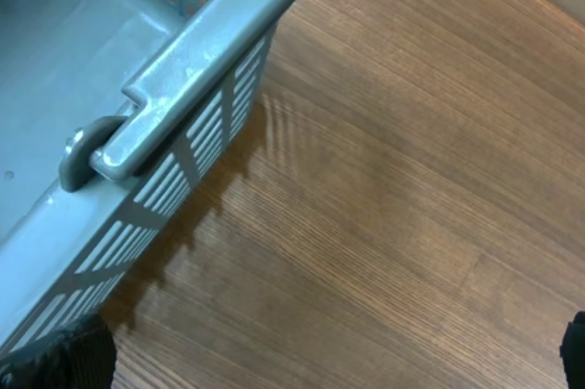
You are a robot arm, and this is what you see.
Q1. Measure the gap from the fingertips to the grey plastic basket at <58, 17>. Report lengths in m. Number only.
A1. 0.387

